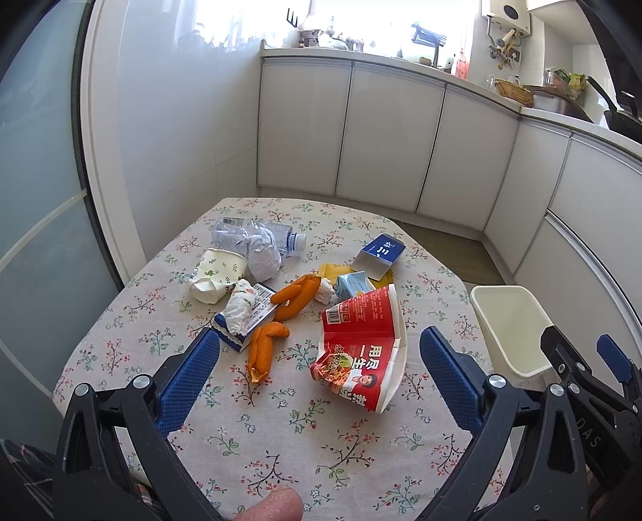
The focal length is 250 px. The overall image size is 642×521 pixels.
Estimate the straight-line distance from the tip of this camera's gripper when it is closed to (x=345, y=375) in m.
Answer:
0.138

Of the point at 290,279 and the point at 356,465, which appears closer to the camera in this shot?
the point at 356,465

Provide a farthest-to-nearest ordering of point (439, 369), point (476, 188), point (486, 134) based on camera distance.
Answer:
point (476, 188) → point (486, 134) → point (439, 369)

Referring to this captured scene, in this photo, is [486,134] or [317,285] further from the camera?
[486,134]

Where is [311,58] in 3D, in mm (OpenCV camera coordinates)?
(-37, -870, 795)

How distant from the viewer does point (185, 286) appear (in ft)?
1.189

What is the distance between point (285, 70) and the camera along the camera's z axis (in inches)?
33.16

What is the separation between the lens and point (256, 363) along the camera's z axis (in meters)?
0.262

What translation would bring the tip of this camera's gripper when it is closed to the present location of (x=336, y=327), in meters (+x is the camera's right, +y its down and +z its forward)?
(0.019, 0.041, 0.152)

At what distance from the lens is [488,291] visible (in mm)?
444

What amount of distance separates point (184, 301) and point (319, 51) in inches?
41.51

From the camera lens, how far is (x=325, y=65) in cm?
80.6

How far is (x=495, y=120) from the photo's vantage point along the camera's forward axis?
776 millimetres

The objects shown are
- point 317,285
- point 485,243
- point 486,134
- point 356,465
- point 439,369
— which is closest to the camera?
point 439,369

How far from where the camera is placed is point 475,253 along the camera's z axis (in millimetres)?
1073

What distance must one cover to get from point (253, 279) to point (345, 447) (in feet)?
0.951

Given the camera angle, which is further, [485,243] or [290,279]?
[485,243]

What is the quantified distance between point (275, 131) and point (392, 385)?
1.125 m

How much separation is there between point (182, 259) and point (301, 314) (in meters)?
0.254

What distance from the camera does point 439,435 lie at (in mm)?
216

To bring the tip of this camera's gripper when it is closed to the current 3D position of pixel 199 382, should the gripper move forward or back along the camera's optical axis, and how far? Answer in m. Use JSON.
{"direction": "back", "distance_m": 0.047}

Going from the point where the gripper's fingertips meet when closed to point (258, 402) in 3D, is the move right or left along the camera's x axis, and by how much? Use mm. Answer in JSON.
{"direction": "left", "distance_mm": 70}

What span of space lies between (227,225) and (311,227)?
18.2cm

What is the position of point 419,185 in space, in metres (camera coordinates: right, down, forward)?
(0.465, -0.360, 1.060)

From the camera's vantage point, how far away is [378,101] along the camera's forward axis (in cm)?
86.9

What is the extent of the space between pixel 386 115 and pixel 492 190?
631 mm

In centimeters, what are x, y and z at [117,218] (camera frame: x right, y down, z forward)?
(-35.1, -7.6, 31.6)
